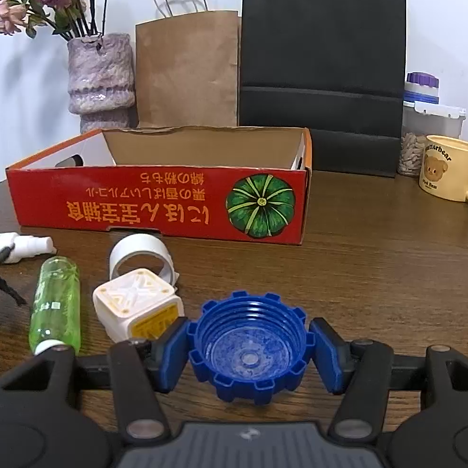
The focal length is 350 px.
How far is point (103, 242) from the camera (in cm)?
32.2
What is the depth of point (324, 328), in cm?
12.3
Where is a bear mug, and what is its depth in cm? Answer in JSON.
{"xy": [452, 163], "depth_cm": 41.9}
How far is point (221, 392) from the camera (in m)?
0.117
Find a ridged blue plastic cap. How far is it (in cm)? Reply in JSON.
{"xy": [251, 346], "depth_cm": 13.5}
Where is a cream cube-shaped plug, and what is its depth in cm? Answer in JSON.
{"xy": [137, 305], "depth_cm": 18.6}
